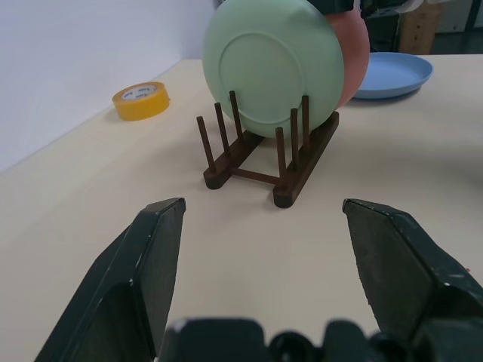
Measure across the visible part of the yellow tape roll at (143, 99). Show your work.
Actual size ~ 10.2 cm
Opposite edges: (116, 109), (167, 92)
Size in the image = sqrt((167 - 116)**2 + (109 - 92)**2) = 54 px
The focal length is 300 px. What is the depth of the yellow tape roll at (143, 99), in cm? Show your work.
Distance from the camera = focal length * actual size / size in the image = 300 * 10.2 / 54 = 56.7 cm
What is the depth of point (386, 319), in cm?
7.6
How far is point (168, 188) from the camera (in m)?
0.384
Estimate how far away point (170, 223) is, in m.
0.086
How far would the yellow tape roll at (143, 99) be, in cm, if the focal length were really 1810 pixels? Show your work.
Distance from the camera = focal length * actual size / size in the image = 1810 * 10.2 / 54 = 341.9 cm
